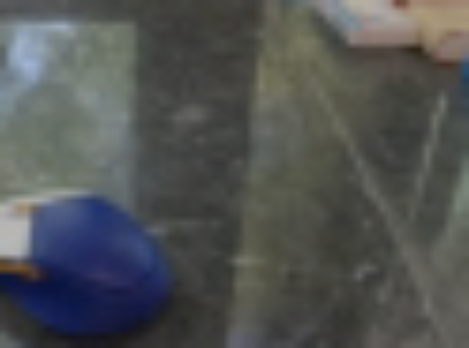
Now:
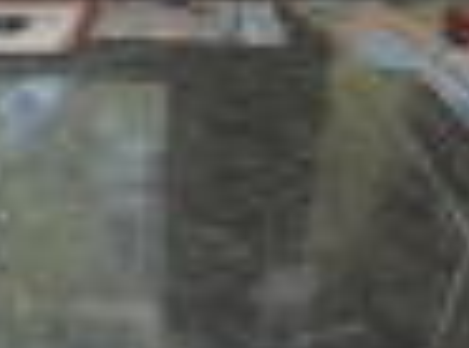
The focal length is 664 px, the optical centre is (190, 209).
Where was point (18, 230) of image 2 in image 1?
[28, 92]
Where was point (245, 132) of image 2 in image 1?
[177, 39]
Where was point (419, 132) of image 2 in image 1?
[301, 38]
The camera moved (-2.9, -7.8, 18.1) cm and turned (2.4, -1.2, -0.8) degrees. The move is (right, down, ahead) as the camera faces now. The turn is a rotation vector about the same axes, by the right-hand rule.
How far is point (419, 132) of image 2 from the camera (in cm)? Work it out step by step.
Match in image 1: (301, 38)
Lens distortion: too large to triangulate
Estimated depth ≈ 38.8 cm
